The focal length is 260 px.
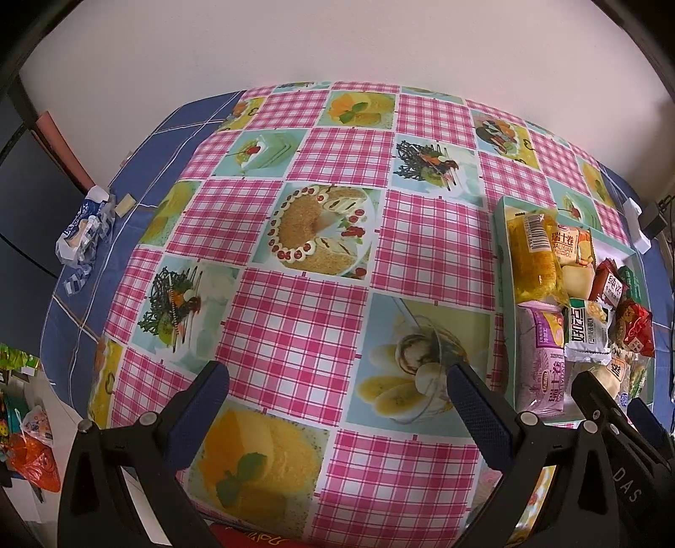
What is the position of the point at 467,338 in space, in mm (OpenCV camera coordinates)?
(117, 44, 209)

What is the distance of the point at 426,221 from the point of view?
0.26m

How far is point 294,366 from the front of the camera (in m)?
0.21

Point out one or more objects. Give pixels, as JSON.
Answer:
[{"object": "crumpled wrapper", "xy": [82, 229]}]

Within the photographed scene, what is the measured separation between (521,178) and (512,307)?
0.753 feet

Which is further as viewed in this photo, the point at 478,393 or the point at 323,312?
the point at 323,312

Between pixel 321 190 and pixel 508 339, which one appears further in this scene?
pixel 321 190

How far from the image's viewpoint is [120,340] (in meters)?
0.23

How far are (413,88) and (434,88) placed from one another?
45mm

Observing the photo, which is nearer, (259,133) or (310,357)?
(310,357)

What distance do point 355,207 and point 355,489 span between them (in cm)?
27.5

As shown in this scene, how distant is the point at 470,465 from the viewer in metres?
0.16

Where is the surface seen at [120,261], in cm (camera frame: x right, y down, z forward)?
(-31.6, -4.1, 28.0)

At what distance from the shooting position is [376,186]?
28.2cm

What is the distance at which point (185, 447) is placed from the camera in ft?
0.21

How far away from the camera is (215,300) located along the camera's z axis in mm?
243

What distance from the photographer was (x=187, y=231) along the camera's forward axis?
0.28 metres

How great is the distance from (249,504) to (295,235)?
271mm
